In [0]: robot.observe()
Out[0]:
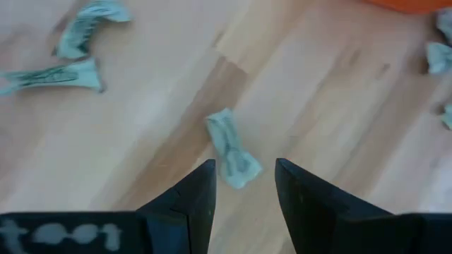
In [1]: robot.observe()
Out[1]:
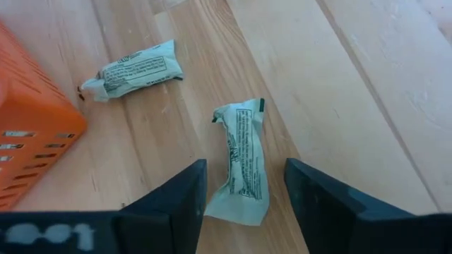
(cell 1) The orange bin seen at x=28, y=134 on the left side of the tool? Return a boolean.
True
